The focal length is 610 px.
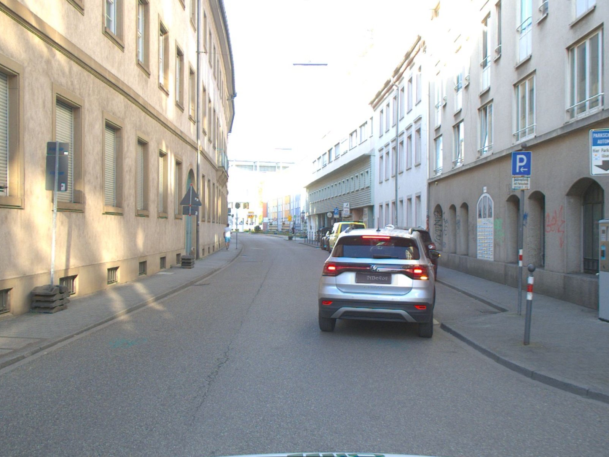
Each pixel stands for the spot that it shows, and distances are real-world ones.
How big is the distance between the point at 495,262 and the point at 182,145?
13390 millimetres

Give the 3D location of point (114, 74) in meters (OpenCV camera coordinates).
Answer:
(-4.79, -3.69, 15.46)

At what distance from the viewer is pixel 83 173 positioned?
1363 centimetres

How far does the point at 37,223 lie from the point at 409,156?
78.7ft

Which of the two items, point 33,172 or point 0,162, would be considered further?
point 33,172

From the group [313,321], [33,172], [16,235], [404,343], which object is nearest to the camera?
[404,343]

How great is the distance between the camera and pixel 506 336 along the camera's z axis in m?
8.77

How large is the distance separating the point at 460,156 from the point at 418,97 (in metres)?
8.72

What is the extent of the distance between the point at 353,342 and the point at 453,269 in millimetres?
14469

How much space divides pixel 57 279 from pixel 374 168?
108 ft

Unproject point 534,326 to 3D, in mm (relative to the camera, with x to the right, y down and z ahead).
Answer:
(3536, 1436, 9458)

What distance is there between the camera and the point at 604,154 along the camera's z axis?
409 inches

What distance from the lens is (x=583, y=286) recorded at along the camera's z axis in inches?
488

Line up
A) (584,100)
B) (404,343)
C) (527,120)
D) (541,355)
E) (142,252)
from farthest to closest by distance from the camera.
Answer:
(142,252) > (527,120) > (584,100) > (404,343) > (541,355)

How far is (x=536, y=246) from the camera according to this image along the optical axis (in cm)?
1556

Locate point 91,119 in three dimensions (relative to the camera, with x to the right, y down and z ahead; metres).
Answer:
(-4.93, -2.40, 14.19)

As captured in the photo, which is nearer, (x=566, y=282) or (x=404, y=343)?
(x=404, y=343)

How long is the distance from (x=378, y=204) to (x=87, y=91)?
1173 inches

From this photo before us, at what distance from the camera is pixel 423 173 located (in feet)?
94.9

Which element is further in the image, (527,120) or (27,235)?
(527,120)

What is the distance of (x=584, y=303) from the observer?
12.3 metres

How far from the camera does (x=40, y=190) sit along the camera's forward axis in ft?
38.0

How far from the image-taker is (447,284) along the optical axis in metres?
17.5
